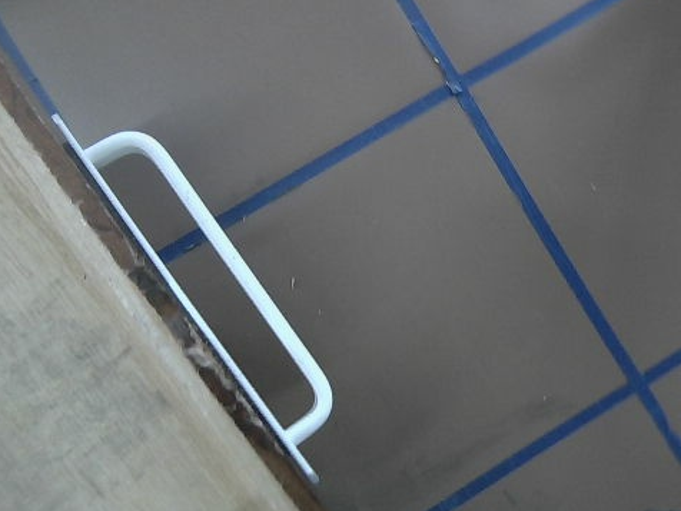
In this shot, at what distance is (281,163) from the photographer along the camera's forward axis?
0.485 meters

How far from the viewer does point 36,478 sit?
36.6cm

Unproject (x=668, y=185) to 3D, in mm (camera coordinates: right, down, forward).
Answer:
(244, -52, 482)

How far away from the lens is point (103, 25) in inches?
19.28

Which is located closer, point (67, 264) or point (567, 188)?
point (67, 264)

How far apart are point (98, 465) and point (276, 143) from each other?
24.4 centimetres

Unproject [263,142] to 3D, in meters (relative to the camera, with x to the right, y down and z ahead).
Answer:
(-0.054, -0.081, 0.486)

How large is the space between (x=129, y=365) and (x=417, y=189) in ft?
0.756

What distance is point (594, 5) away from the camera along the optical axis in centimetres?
48.9

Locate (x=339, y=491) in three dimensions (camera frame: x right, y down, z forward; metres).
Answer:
(-0.001, 0.171, 0.473)

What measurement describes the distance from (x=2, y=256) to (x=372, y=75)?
0.270 m

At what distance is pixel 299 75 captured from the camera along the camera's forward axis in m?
0.487

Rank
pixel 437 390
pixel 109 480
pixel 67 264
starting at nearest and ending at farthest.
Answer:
pixel 109 480 < pixel 67 264 < pixel 437 390

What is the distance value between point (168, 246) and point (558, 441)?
316 mm

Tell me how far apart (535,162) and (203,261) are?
251 mm

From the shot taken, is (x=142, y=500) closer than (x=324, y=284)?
Yes

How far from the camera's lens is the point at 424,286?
1.576 feet

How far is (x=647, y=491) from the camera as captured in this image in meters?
0.472

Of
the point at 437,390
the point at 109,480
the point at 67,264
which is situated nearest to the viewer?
the point at 109,480

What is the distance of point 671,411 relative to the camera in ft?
1.557

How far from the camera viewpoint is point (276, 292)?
0.481 m

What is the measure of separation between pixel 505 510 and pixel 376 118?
0.989ft
